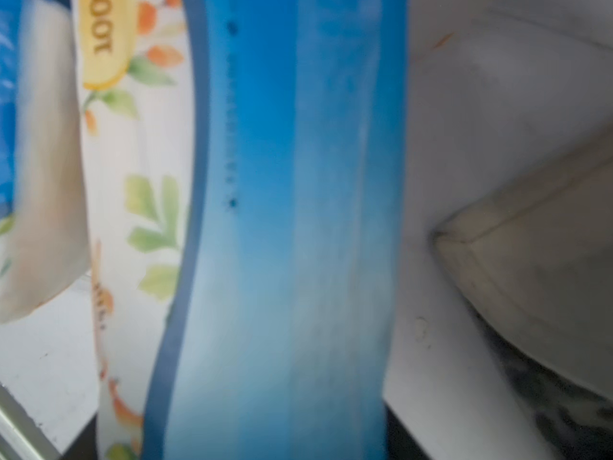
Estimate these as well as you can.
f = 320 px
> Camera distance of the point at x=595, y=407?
16.6 cm
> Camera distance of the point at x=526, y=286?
16.1 cm
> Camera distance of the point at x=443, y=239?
15.8 cm
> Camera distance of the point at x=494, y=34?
14.9 cm
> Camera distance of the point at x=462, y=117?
15.3 cm
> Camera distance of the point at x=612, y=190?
16.1 cm
